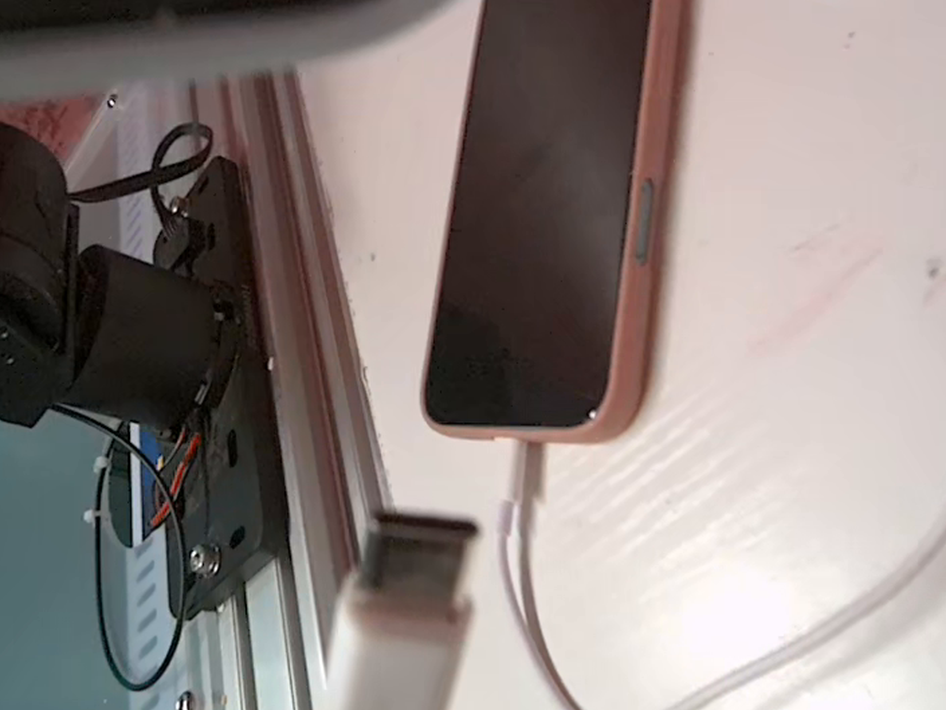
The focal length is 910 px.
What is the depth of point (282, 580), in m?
0.320
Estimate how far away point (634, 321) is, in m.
0.222
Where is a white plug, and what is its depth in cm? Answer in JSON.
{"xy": [403, 644], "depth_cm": 7.9}
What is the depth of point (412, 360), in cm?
29.5
